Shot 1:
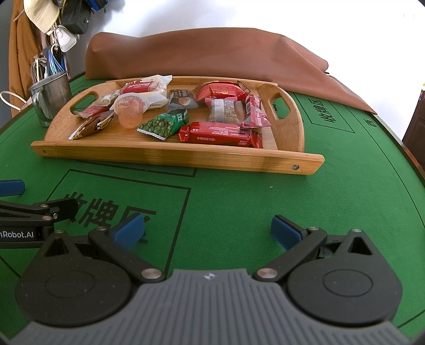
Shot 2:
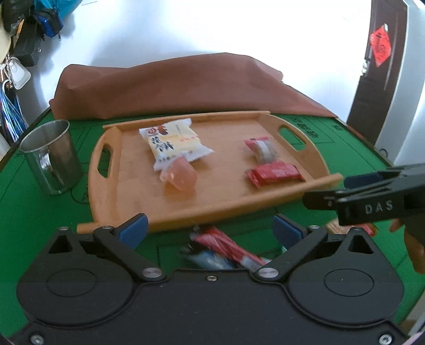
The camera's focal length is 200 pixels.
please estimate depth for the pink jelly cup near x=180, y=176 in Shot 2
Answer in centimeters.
24.5 cm.

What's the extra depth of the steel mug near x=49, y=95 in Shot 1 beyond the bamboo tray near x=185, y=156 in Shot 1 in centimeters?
5.9 cm.

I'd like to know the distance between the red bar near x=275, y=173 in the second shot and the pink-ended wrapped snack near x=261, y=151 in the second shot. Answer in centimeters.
4.7 cm.

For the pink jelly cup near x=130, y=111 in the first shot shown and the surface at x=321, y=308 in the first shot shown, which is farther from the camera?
The pink jelly cup near x=130, y=111 in the first shot shown.

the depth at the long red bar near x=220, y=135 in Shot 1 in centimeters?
21.1 cm.

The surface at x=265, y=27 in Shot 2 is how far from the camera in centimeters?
78.2 cm.

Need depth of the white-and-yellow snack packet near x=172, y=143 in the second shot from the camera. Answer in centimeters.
29.5 cm.

